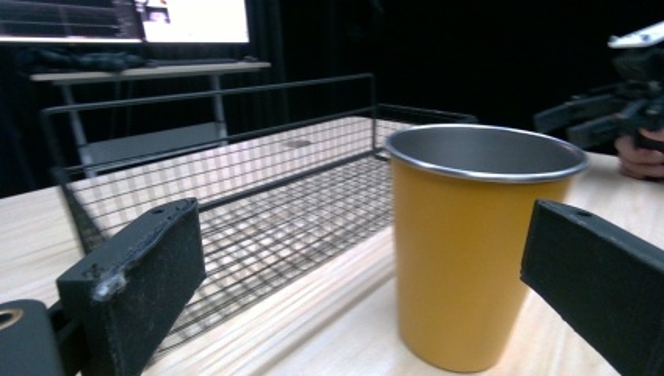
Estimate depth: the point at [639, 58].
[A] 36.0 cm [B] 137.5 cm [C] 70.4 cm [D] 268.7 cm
[A] 36.0 cm
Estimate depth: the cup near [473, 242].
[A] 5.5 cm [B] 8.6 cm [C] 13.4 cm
[C] 13.4 cm
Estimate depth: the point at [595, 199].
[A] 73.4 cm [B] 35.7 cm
[B] 35.7 cm
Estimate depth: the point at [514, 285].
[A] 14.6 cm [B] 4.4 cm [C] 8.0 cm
[A] 14.6 cm
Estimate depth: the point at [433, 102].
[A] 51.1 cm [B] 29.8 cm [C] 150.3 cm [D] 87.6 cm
[C] 150.3 cm
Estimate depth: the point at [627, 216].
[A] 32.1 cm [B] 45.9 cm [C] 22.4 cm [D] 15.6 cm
[A] 32.1 cm
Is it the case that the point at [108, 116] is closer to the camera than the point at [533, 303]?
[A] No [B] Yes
[A] No
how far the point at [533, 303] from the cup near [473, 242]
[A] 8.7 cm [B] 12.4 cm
[B] 12.4 cm
